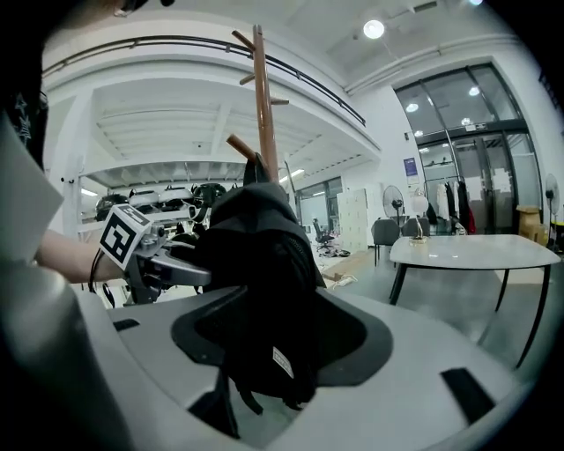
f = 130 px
Operator: Which is farther away in this picture, the point at (389, 233) or the point at (359, 236)? Reply in plain English.
Robot: The point at (359, 236) is further.
Operator: Depth of the point at (283, 121) from the viewer in feet? Reply in plain English.
Robot: About 6.7 feet from the camera.
Operator: Which object has the greater depth, the point at (159, 197) or the point at (340, 228)? Reply in plain English.
Robot: The point at (340, 228) is further.
Operator: the point at (374, 263) further than 3 feet from cam
Robot: yes
Operator: What's the camera's distance to the point at (292, 199) in feet? Reply in plain English.
Robot: Roughly 4.7 feet.
Operator: How far from the point at (159, 197) is the point at (283, 121) in feet? Reply in plain English.
Robot: Roughly 7.3 feet in a straight line.
Operator: The point at (389, 233) and the point at (374, 263): distance in feet? Reply in plain English.
Robot: Straight line: 2.3 feet.
